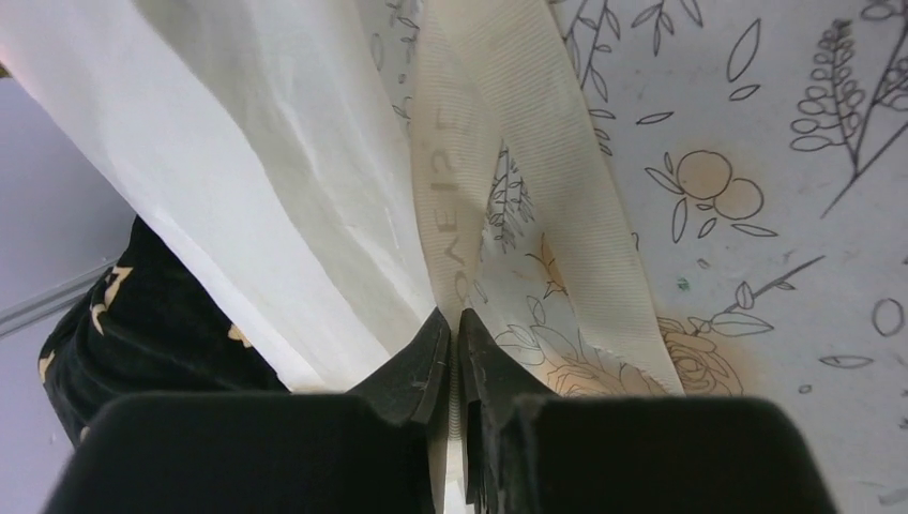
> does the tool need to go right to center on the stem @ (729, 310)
Yes
